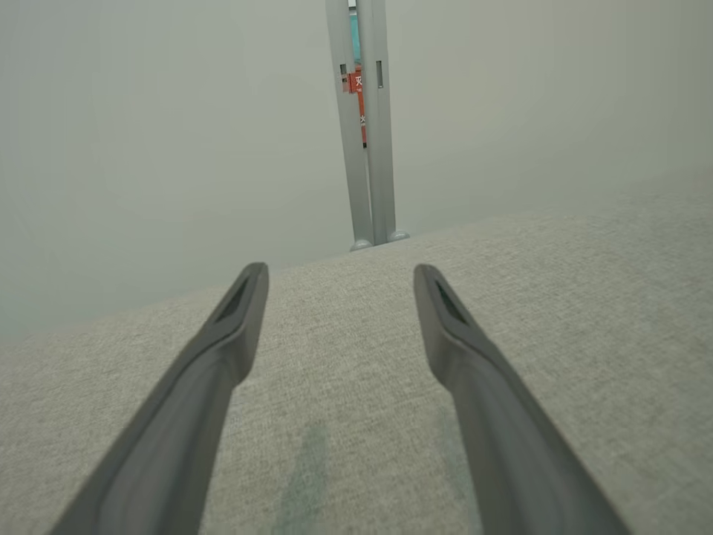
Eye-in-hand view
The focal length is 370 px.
How far back from the lens is point (276, 24)? A rough figure will do. Answer: 435 millimeters
From the camera's point of view, which is nearer: point (692, 100) or point (71, 111)? Answer: Point (71, 111)
Compare point (400, 357) with point (183, 44): which one is closer to the camera? Answer: Point (400, 357)
From point (276, 24), how far is point (264, 224)? A rough figure will do. Answer: 263 millimeters
